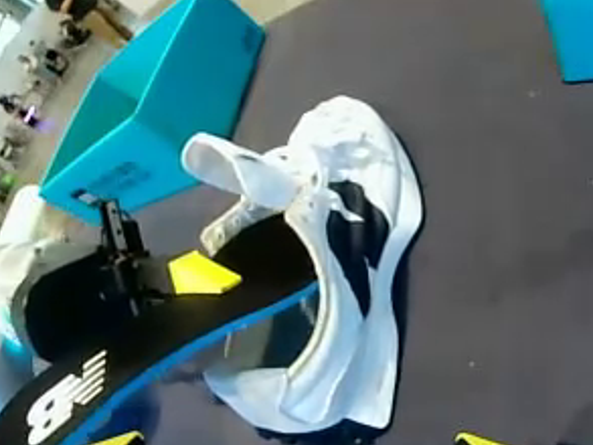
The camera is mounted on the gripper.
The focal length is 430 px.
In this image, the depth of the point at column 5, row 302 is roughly 299 millimetres.
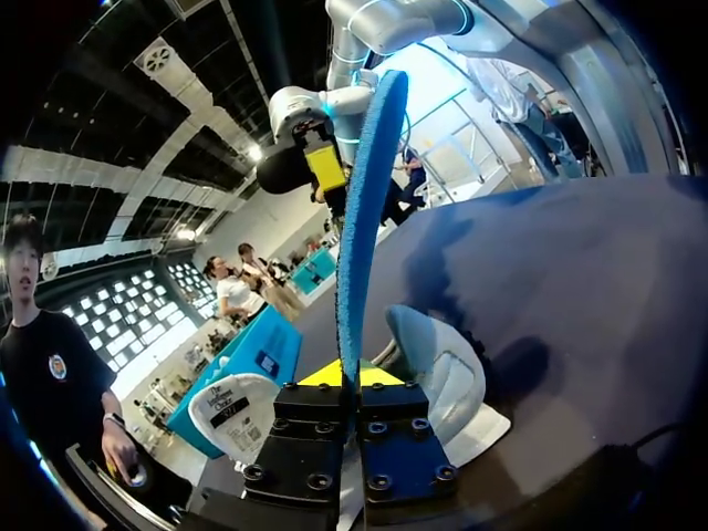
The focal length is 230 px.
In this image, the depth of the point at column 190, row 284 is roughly 7177 millimetres.
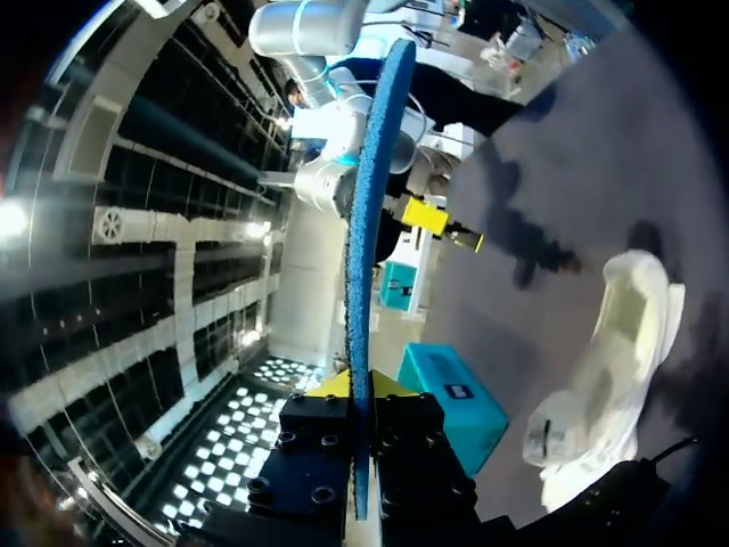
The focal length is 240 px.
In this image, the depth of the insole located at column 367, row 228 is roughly 63 millimetres.
